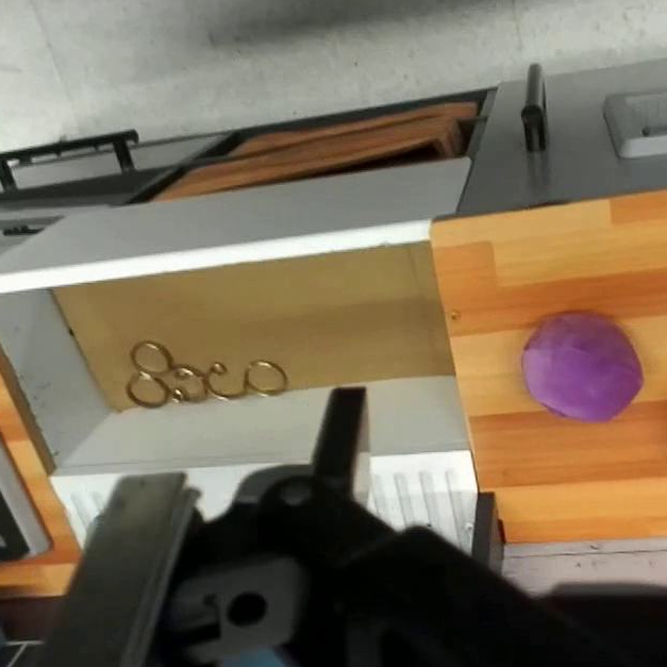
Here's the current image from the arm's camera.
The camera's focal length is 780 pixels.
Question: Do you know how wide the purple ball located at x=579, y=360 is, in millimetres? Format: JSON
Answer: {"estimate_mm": 66}

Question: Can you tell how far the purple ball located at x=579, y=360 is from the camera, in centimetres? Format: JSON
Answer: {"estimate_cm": 43.2}

